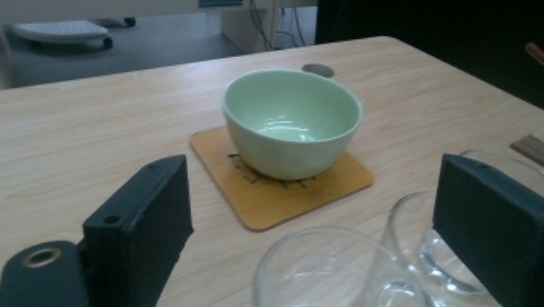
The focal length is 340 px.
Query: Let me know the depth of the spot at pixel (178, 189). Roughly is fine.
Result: Around 9 centimeters.
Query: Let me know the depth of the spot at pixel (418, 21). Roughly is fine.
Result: Around 146 centimeters.
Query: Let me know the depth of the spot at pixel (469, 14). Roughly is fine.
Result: Around 126 centimeters.
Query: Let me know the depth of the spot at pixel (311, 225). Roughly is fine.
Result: Around 28 centimeters.
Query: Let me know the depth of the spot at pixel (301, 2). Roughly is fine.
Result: Around 172 centimeters.
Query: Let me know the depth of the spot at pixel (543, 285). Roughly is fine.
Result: Around 7 centimeters.
